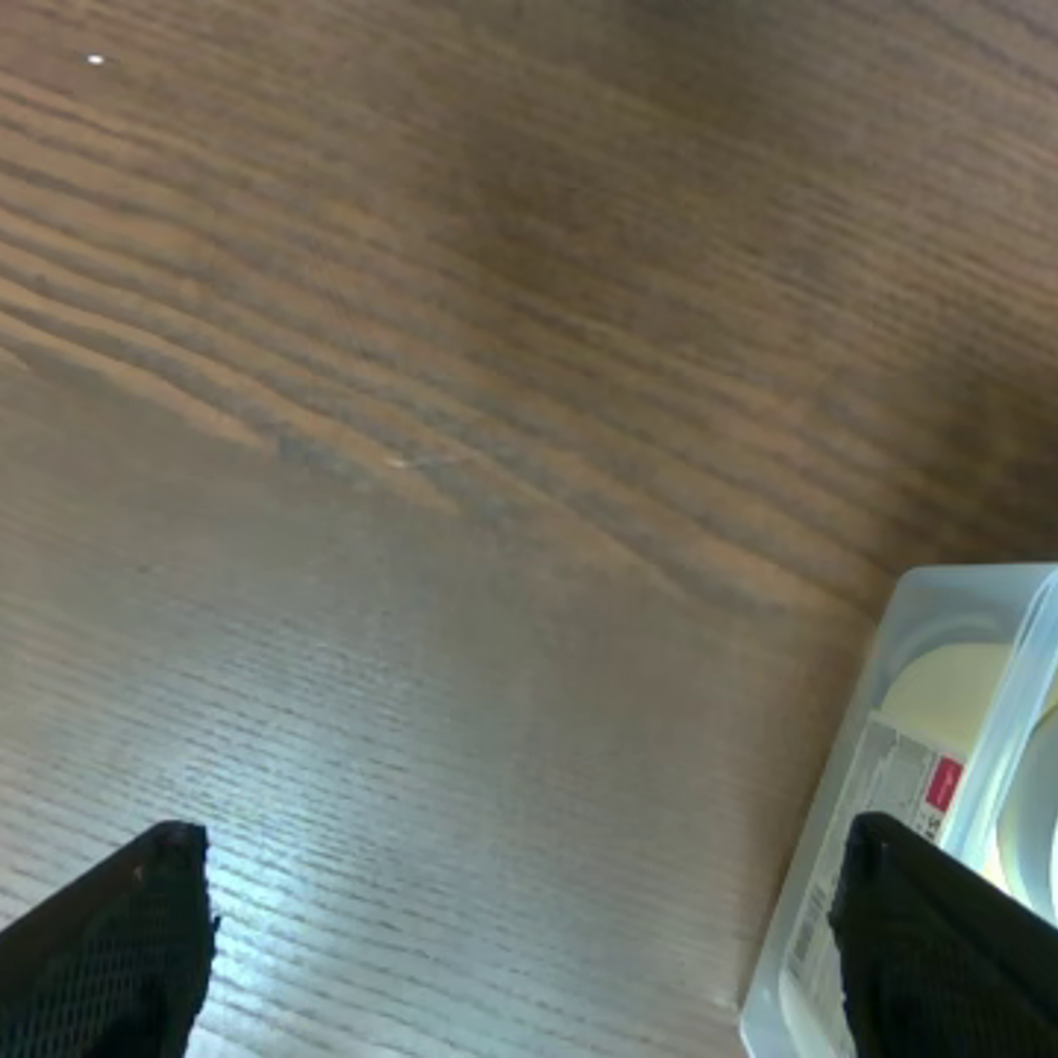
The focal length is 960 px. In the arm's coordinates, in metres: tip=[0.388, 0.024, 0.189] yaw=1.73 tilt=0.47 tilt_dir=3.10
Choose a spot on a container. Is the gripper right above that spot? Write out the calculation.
Container: at (1035, 630)
Spot straight below the gripper: (436, 641)
Error right in the picture ≈ 0.129 m
Error up in the picture ≈ 0.013 m
Picture right, in the arm's axes = (cos(yaw), sin(yaw)) = (cos(1.73), sin(1.73)) = (-0.159, 0.987)
Picture up, in the arm's axes = (-sin(yaw), cos(yaw)) = (-0.987, -0.159)
Move = error right × picture right + error up × picture up = 0.129 × (-0.159, 0.987) + 0.013 × (-0.987, -0.159) = (-0.033, 0.125) m
Target = tip + move = (0.388, 0.024) + (-0.033, 0.125) = (0.355, 0.149) m
Distance to move = √((-0.033)² + 0.125²) = 0.129 m
Lined up (within 0.02 m)? 0.129 ≥ 0.02, so no
